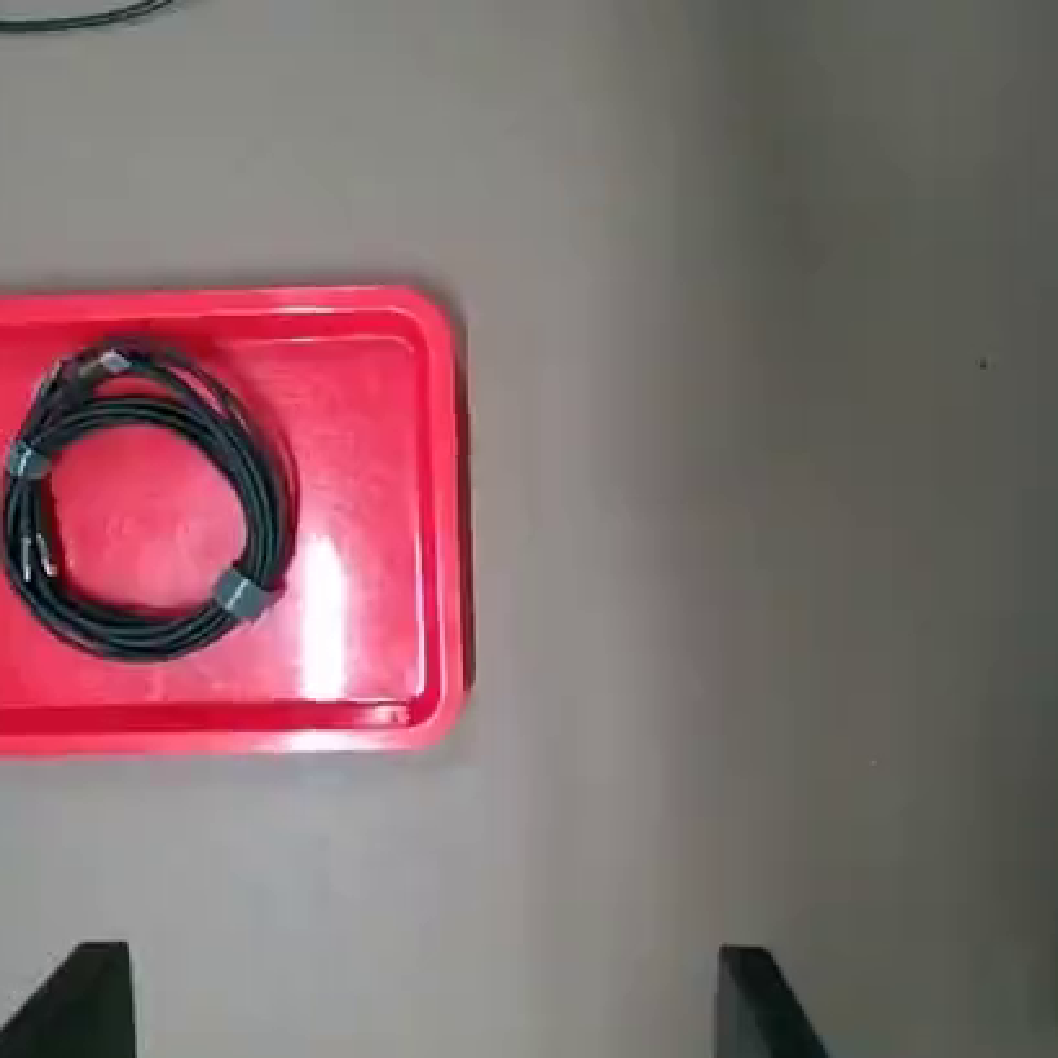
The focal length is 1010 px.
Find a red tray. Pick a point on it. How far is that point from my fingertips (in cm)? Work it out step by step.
Where the fingertips would meet: pixel (432, 961), depth ≈ 15.6 cm
Red tray: pixel (391, 518), depth ≈ 60.0 cm
Ahead = object depth - fingertip depth = 60.0 - 15.6 = 44.4 cm
Right of the fingertips ≈ -4.8 cm
Down from the fingertips ≈ -12.0 cm
Total distance = √(ahead² + right² + down²) = √(44.4² + (-4.8)² + (-12.0)²) = 46.2 cm
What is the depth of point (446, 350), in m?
0.56
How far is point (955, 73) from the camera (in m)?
0.55
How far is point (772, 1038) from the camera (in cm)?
11.1
